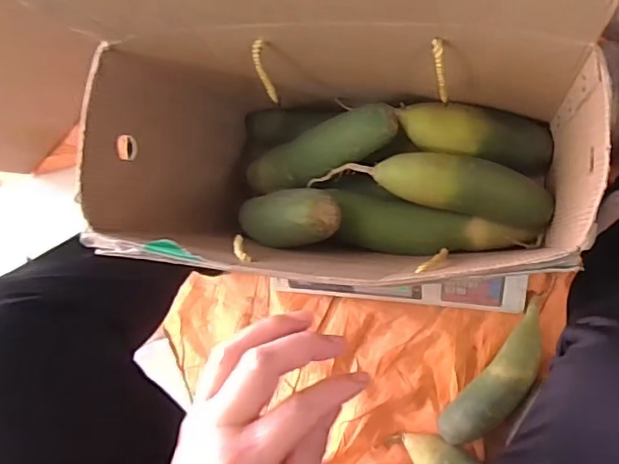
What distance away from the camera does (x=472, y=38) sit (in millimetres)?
366

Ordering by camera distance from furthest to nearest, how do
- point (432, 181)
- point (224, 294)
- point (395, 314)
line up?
point (224, 294) > point (395, 314) > point (432, 181)

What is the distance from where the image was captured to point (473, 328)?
671 millimetres

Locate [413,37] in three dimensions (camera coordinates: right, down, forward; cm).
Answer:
(7.8, -14.4, 38.1)

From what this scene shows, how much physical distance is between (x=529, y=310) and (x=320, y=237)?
12.67 inches

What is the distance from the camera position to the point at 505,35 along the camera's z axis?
0.348 metres

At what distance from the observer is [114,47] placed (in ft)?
1.396

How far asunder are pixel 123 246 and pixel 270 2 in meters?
0.205

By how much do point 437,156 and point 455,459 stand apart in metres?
0.396

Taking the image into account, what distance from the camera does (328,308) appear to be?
74.1 cm

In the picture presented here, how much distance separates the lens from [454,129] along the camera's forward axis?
0.500 meters

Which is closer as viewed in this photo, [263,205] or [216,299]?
[263,205]

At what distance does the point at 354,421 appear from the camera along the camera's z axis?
0.711m

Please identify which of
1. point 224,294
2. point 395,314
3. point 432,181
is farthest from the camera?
point 224,294

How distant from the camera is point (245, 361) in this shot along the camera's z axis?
28.2 cm

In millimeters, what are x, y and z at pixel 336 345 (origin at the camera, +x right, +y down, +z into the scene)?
(17, 62, 298)

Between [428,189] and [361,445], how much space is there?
1.292ft

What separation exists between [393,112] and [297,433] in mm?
330

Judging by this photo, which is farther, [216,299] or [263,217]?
[216,299]

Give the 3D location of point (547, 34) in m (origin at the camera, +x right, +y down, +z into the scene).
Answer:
(0.158, -0.132, 0.325)

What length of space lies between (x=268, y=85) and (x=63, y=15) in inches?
5.80

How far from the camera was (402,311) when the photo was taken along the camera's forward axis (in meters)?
0.699
